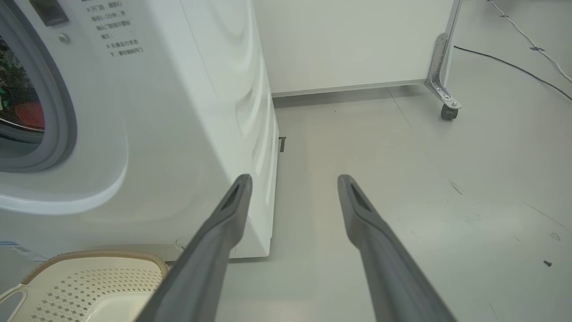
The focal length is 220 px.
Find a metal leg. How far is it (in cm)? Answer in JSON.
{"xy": [452, 105], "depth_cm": 65.8}
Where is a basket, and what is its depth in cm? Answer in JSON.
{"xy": [92, 285], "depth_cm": 40.6}
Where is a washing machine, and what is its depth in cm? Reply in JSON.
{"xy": [137, 117], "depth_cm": 21.2}
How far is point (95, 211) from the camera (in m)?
0.32
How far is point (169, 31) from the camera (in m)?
0.17
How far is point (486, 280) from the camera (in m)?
0.37
